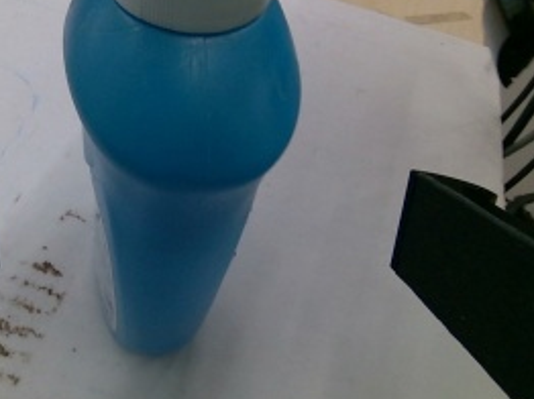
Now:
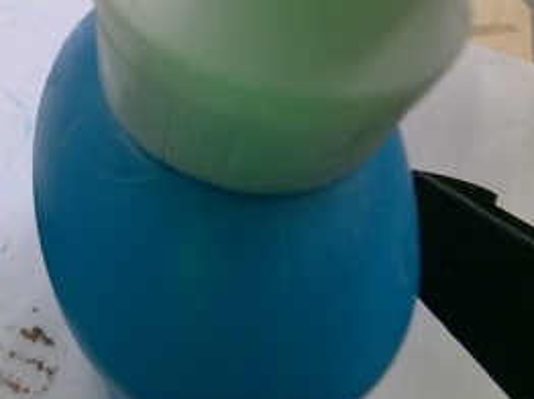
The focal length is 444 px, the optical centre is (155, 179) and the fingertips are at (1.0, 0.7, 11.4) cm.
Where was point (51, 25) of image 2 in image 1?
[52, 14]
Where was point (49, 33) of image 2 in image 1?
[51, 20]
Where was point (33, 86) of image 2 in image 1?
[38, 66]
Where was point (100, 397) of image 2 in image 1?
[102, 316]
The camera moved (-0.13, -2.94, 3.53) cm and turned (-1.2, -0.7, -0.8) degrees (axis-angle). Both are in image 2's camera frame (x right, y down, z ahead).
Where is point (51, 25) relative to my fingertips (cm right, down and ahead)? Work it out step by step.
Same point in image 1: (52, 14)
Lens distortion: small
Corrected for the turn = (52, 14) rotated by (1.2, 0.7, 0.8) degrees = (59, 2)
Disparity in y = 2 - 25 = -23 px
Pixels from centre = 2 - 179 = -177 px
Depth = (focal length * move down - pixels from centre * move ahead) / disparity = (444 * (-2.94) - (-177) * 3.53) / (-23) = (-1305.36 - (-624.81)) / (-23) = -680.55 / (-23) = 29.6 cm
Right of the camera = (x - centre x) * depth / focal length = (51 - 155) * 29.6 / 444 = -6.9 cm
Down from the camera = (y - centre y) * depth / focal length = (25 - 179) * 29.6 / 444 = -10.3 cm
Offset = (right, down, depth) - fingertips = (-6.9, -10.3, 29.6) - (1.0, 0.7, 11.4) = (-7.9, -11.0, 18.2) cm
Between the fingers? no
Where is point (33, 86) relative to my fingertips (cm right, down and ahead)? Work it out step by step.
Same point in image 1: (38, 66)
Lens distortion: small
Corrected for the turn = (38, 66) rotated by (1.2, 0.7, 0.8) degrees = (45, 55)
Disparity in y = 55 - 86 = -31 px
Pixels from centre = 55 - 179 = -124 px
Depth = (focal length * move down - pixels from centre * move ahead) / disparity = (444 * (-2.94) - (-124) * 3.53) / (-31) = (-1305.36 - (-437.72)) / (-31) = -867.64 / (-31) = 28.0 cm
Right of the camera = (x - centre x) * depth / focal length = (33 - 155) * 28.0 / 444 = -7.7 cm
Down from the camera = (y - centre y) * depth / focal length = (86 - 179) * 28.0 / 444 = -5.9 cm
Offset = (right, down, depth) - fingertips = (-7.7, -5.9, 28.0) - (1.0, 0.7, 11.4) = (-8.7, -6.6, 16.6) cm
Between the fingers? no
